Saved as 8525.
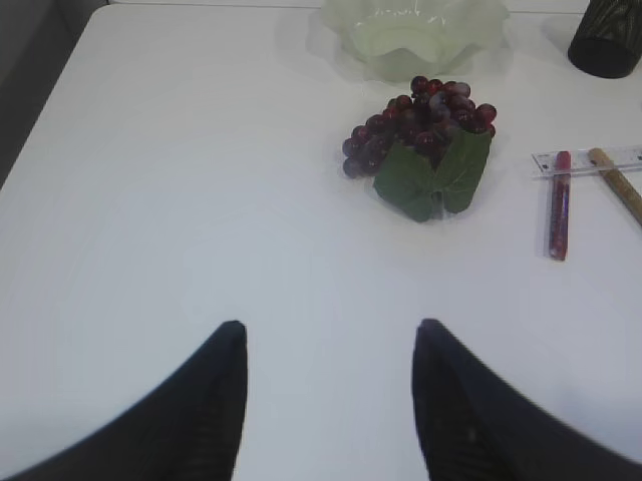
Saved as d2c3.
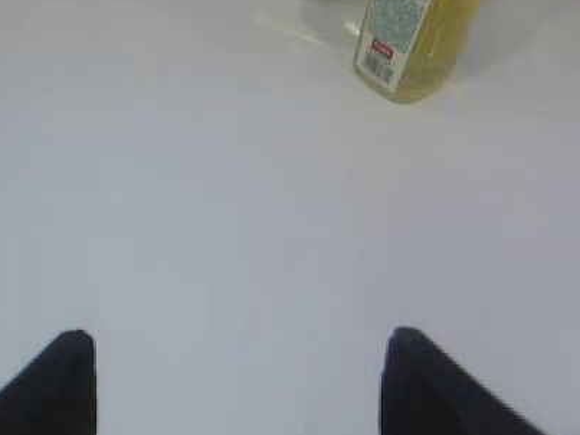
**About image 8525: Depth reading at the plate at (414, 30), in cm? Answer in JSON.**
{"result_cm": 64}

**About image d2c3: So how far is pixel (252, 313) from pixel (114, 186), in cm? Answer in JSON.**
{"result_cm": 11}

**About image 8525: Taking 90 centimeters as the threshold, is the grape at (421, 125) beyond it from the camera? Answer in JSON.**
{"result": false}

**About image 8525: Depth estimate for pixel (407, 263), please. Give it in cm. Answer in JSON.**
{"result_cm": 42}

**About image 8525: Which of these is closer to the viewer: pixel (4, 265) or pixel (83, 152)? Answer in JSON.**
{"result": "pixel (4, 265)"}

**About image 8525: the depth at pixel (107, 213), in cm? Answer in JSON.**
{"result_cm": 44}

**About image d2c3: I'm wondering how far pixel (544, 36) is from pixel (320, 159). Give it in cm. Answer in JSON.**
{"result_cm": 22}

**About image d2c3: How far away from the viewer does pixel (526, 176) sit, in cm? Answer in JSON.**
{"result_cm": 46}

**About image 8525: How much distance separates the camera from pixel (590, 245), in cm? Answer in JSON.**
{"result_cm": 44}

